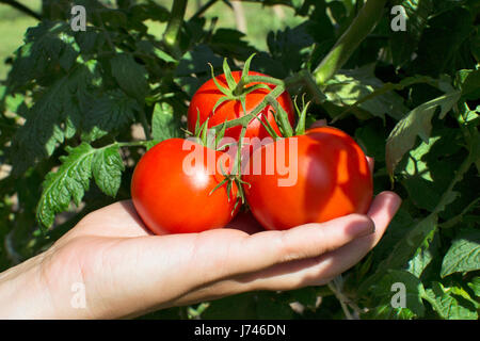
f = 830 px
<question>Looking at this photo, what's the depth of the spot at <314, 274>? In centimeters, please. Number only.</question>
<answer>44.1</answer>
<question>Is the spot at <203, 165> less than 80 cm from the camera?</question>
<answer>yes</answer>
<question>From where this photo was taken, how far away is the tomato cluster at <259, 174>? In centimeters, please. Number only.</question>
<answer>43.6</answer>
<question>61 cm — is the ripe tomato at <309, 179> closer than that to the camera?</question>
<answer>yes</answer>
<question>What's the camera's distance to the spot at <393, 100>? In centimeters, please. Number only.</question>
<answer>46.8</answer>
<question>Taking depth into account, what's the distance between the ripe tomato at <309, 179> and the tomato cluster at <259, 174>? In centimeters, please. Number only.</question>
<answer>2.7</answer>
<question>Estimate the real-world distance between the spot at <314, 274> and the spot at <393, 100>. In centimeters, please. Number only.</question>
<answer>10.9</answer>
<question>Calculate the distance from the spot at <142, 200> to the spot at <203, 165>. In centimeters, please. Number only.</question>
<answer>4.1</answer>
